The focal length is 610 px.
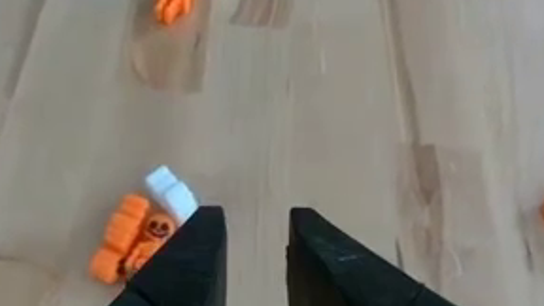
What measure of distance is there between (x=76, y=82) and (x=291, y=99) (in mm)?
103

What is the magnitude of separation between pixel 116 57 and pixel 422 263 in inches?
6.66

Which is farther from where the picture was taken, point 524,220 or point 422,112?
point 422,112

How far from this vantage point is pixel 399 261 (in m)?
0.259

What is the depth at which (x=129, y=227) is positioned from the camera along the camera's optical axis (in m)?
0.235

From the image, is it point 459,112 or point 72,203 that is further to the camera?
point 459,112

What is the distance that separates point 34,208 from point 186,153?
0.068 metres

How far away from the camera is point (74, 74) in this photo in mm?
287

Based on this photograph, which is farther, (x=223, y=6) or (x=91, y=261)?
(x=223, y=6)

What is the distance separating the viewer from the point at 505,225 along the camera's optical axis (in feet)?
0.903

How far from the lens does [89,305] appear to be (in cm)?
22.9

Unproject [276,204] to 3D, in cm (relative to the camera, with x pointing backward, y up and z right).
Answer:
(-26.5, -2.2, 0.1)

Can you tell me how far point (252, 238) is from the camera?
0.834 feet

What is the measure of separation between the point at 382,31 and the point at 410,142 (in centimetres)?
7.1

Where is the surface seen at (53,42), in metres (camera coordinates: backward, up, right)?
(-0.296, 0.055, -0.108)

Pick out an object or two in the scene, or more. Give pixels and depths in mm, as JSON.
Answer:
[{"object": "counter", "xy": [367, 48], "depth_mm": 323}]

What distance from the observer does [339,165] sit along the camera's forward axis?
28.0cm

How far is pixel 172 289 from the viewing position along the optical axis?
0.074m
